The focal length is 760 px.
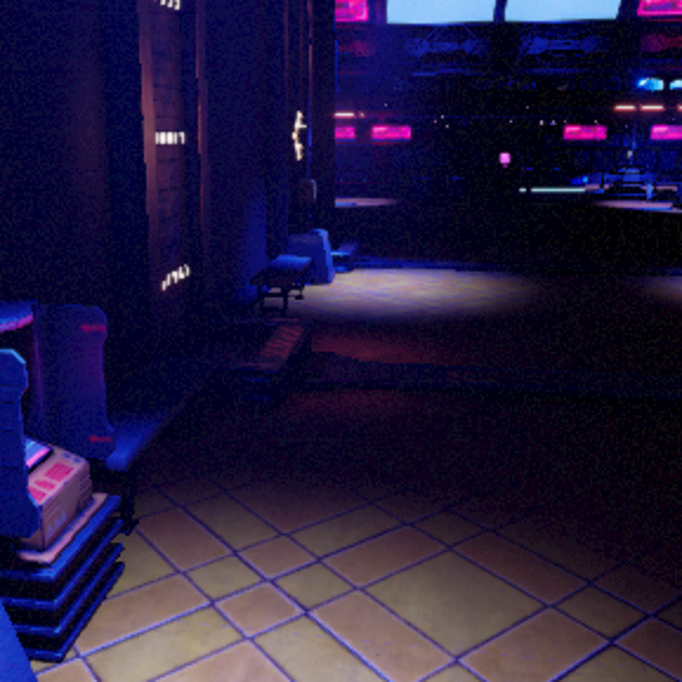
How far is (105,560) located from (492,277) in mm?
12831

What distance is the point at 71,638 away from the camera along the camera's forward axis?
442 centimetres

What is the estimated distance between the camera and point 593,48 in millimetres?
32342

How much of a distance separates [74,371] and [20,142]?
8.06 ft

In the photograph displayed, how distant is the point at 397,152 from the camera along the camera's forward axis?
159 ft

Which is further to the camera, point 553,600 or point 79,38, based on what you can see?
point 79,38

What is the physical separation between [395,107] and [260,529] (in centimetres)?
4383

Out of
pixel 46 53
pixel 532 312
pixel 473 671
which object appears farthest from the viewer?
pixel 532 312

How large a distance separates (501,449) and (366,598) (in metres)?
2.88

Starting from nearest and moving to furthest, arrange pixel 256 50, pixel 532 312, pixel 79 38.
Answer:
pixel 79 38 < pixel 532 312 < pixel 256 50

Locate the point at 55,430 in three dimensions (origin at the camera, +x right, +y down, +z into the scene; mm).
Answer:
(-1919, 596, 4980)

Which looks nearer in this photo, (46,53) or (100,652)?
(100,652)

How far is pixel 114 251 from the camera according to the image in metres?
8.22

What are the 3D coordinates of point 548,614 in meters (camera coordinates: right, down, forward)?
(1.32, 1.75, 4.98)

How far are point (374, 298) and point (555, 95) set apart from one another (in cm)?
3677

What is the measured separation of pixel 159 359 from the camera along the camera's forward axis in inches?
303

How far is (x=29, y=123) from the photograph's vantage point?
630 centimetres

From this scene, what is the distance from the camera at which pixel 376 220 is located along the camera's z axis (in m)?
27.0

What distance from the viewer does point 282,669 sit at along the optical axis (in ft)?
14.4

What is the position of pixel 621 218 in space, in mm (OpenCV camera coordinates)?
(10309, -4572, 28371)

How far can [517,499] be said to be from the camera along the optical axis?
6.52m

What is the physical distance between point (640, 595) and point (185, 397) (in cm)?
391
